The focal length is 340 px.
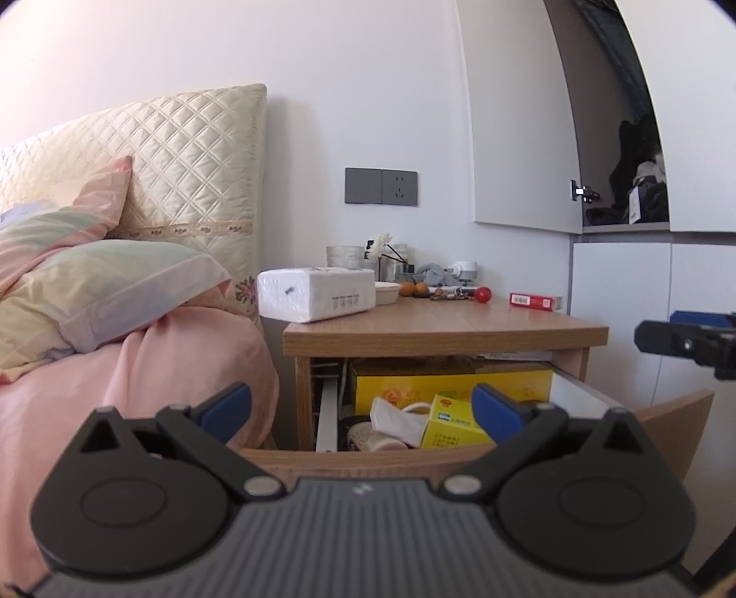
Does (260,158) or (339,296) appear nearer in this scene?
(339,296)

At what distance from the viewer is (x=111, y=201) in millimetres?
490

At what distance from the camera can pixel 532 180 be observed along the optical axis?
0.76 meters

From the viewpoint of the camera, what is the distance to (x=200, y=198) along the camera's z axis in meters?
0.57

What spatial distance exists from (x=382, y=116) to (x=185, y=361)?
69.4cm

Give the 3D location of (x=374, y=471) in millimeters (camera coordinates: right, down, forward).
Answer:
(4, 80, 151)

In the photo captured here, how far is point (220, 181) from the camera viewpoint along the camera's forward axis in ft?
1.90

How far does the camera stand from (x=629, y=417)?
71 millimetres

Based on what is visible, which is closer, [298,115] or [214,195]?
[214,195]

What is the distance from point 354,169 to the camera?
0.73m

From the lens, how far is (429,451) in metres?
0.16

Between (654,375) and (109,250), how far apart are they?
0.96 metres

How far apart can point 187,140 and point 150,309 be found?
0.42m

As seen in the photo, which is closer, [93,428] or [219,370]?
[93,428]

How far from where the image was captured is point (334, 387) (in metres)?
0.37

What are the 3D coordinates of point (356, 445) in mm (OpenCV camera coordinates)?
(-10, 137, 313)

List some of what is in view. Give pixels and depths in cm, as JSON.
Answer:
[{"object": "red ball", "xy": [482, 294], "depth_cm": 57.4}, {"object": "wooden nightstand", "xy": [441, 329], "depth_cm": 34.9}, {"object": "red box", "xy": [536, 301], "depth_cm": 50.2}, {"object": "long yellow box", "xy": [450, 387], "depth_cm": 37.6}, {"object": "small yellow carton", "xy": [453, 426], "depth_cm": 28.4}, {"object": "white tissue pack", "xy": [315, 294], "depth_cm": 36.2}]

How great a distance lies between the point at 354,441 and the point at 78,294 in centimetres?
31.8
